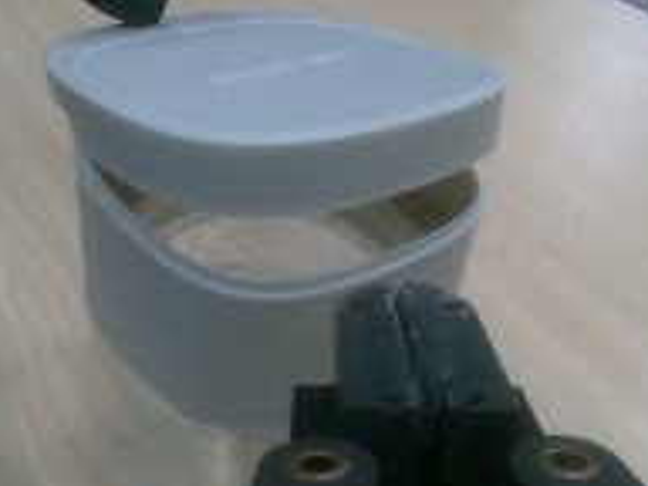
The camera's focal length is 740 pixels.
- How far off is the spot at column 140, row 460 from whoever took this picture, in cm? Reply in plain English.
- Somewhere near 20.9 cm.
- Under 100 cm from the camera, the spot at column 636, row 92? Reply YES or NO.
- YES
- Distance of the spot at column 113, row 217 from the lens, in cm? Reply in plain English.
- 13.1 cm from the camera.
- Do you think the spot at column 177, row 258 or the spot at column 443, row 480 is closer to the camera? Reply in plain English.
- The spot at column 443, row 480 is closest.
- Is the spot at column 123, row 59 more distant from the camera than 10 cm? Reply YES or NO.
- YES
